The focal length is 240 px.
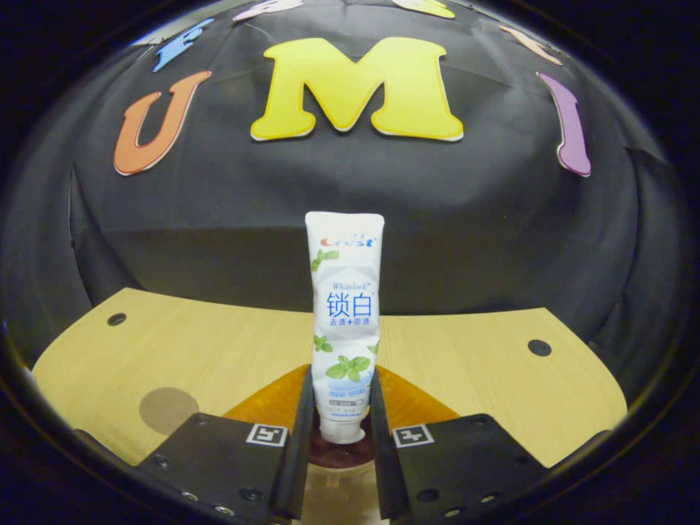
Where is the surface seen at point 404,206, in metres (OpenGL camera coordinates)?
(0.085, 0.099, -0.348)

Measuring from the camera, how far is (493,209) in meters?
0.339

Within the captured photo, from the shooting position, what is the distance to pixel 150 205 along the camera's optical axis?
34.7 cm

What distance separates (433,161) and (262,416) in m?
0.394

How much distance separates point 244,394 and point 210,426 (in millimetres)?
226

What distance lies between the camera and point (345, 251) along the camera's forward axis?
0.348 ft

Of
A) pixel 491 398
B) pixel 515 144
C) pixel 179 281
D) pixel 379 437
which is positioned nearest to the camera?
pixel 379 437

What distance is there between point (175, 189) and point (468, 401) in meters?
0.632

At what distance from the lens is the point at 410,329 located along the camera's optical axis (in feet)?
1.263

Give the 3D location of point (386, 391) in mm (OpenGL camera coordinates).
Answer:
(19, -73, -100)

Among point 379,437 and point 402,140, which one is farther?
point 402,140

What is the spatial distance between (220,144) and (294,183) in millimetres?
179

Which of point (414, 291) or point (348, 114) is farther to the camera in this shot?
point (414, 291)

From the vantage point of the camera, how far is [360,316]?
10.3 cm

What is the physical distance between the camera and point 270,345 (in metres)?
0.327

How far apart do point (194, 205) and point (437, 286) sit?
484mm

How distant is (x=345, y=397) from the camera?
0.323 feet

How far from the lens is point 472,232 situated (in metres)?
0.360

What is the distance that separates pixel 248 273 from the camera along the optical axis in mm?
402

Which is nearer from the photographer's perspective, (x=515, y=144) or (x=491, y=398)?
(x=491, y=398)

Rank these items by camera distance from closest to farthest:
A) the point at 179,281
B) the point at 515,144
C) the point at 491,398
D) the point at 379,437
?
the point at 379,437 → the point at 491,398 → the point at 515,144 → the point at 179,281

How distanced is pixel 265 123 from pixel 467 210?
1.250 ft

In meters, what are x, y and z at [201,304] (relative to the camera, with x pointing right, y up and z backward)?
(-0.313, -0.099, -0.414)
